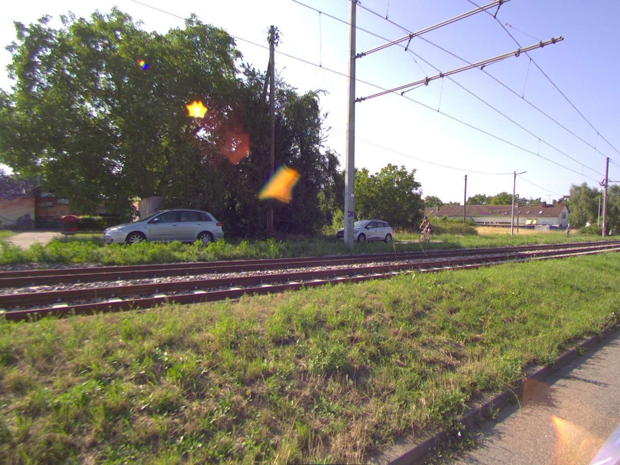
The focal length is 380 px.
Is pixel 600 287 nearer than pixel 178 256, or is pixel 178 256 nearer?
pixel 600 287

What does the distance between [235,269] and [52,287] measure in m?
3.53

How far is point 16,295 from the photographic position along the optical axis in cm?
524

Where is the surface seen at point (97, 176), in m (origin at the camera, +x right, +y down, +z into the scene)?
(-11.27, -2.85, 20.96)

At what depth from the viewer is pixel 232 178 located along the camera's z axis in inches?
822

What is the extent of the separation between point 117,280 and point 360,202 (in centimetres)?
3859

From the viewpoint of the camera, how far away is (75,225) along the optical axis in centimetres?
3111

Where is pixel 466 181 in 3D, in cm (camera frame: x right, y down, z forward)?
(2547, -789, 6110)

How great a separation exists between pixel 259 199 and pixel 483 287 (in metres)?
16.2

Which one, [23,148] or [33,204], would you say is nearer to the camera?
[23,148]

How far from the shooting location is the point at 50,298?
548 cm

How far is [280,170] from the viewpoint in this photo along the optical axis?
2190 centimetres

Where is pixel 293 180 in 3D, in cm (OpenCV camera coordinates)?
(-94, -295, 2278)

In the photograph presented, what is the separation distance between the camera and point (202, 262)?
10048 millimetres

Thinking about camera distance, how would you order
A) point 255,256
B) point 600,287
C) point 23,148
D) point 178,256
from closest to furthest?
point 600,287 → point 178,256 → point 255,256 → point 23,148

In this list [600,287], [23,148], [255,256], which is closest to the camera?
[600,287]

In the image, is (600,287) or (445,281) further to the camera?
(600,287)

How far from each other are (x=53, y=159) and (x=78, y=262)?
1364cm

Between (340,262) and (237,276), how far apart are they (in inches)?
149

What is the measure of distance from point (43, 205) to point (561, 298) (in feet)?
147

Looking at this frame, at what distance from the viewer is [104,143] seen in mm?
20493

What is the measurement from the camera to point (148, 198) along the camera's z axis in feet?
73.0

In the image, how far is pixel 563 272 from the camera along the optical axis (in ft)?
27.7
